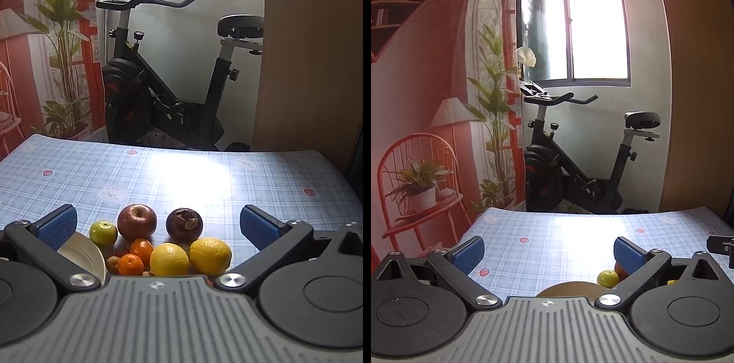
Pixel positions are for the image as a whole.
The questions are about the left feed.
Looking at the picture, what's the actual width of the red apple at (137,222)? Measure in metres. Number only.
0.061
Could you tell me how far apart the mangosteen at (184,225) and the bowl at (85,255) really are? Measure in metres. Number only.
0.155
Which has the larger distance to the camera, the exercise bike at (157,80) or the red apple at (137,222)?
exercise bike
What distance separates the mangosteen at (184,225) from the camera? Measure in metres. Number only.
0.365
